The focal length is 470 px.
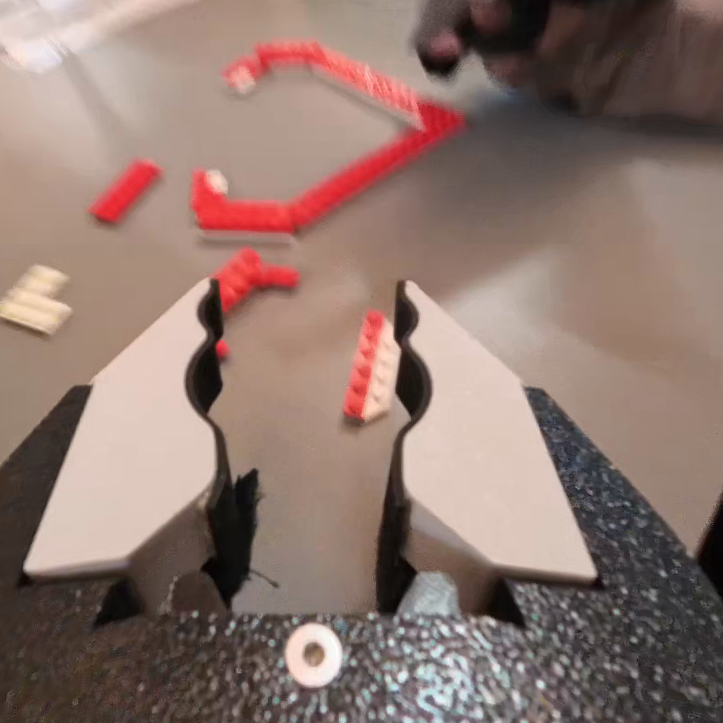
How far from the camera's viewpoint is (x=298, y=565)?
153 millimetres

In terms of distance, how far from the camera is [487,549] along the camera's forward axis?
0.068 meters

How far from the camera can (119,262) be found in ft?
0.729

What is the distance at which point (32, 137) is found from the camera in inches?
11.08

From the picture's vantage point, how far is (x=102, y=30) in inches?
14.41

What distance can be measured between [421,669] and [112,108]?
0.374m

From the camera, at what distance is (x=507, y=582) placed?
0.066m

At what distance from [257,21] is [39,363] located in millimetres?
343

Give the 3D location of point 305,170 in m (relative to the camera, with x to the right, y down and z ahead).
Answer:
(-0.034, -0.112, 0.261)

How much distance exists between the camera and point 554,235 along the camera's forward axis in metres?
0.234

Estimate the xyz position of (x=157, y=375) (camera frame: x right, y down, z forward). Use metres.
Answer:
(-0.042, 0.003, 0.090)

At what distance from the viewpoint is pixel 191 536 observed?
6.8 centimetres

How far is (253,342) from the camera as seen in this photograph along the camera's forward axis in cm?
19.8

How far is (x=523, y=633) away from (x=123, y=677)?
43mm

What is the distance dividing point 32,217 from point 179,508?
0.258m

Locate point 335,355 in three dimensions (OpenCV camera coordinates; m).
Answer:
(-0.012, -0.003, 0.196)

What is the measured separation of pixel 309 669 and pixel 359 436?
12.1 cm
